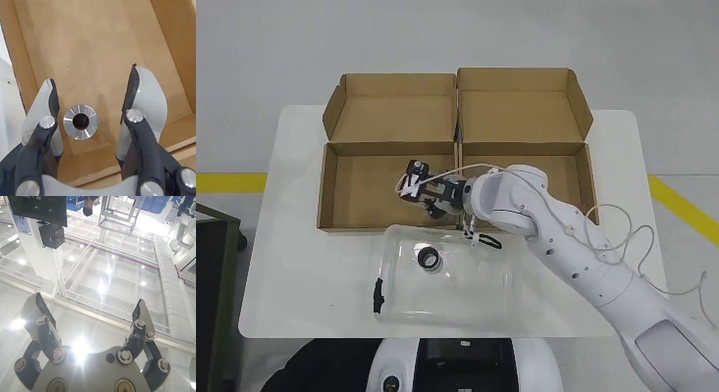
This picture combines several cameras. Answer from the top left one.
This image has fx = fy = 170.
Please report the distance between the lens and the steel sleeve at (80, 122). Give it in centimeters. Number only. 18.7
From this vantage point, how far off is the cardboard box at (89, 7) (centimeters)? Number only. 23.3
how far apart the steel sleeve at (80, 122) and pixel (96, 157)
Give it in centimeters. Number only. 5.2
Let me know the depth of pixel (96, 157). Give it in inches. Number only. 8.2
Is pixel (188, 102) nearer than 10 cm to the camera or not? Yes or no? no
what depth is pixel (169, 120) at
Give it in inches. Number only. 9.4
